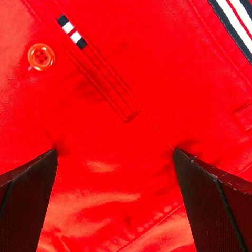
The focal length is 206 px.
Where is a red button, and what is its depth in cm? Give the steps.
Location: (41, 57)
Endpoints: (31, 47), (50, 66)
Span in pixels = sqrt((50 - 31)**2 + (66 - 47)**2) = 27 px
Physical span ~ 1.6 cm
Depth = focal length * physical span / span in pixels = 206 * 1.6 / 27 = 12.2 cm
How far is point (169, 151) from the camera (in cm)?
14.5
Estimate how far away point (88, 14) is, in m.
0.12
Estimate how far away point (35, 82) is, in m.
0.13
